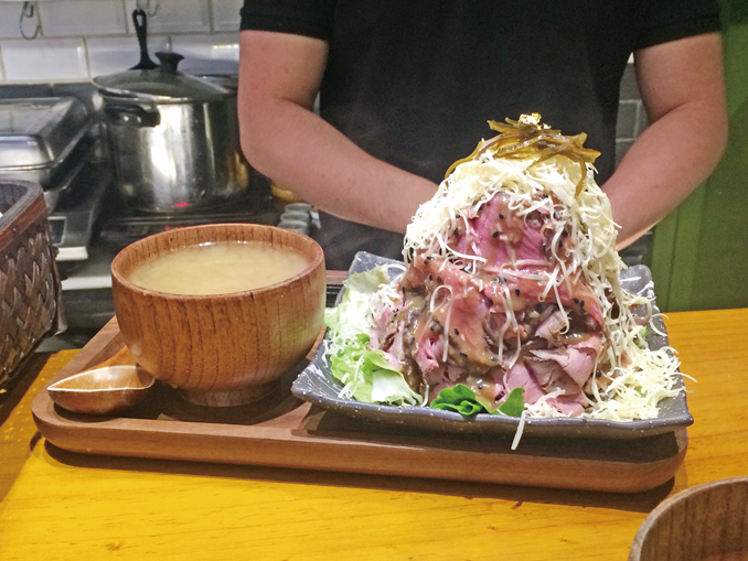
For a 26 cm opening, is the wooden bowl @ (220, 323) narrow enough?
Yes.
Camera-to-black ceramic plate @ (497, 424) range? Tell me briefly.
It's roughly 56.2 cm from the lens.
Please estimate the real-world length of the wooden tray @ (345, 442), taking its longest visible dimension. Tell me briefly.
around 38.3 cm
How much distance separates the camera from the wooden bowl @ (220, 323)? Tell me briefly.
Maybe 57.6 cm.
